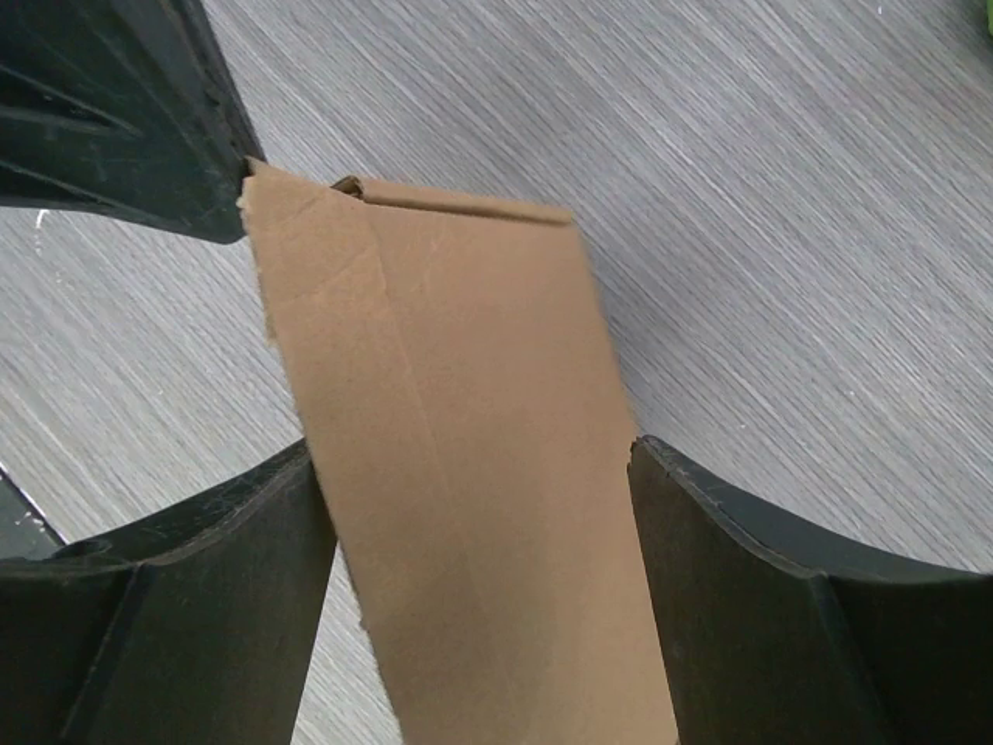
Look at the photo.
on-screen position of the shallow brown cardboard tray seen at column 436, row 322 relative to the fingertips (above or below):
Above.
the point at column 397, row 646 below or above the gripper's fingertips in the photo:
Below.
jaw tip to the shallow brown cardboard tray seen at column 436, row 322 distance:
0.033 m.
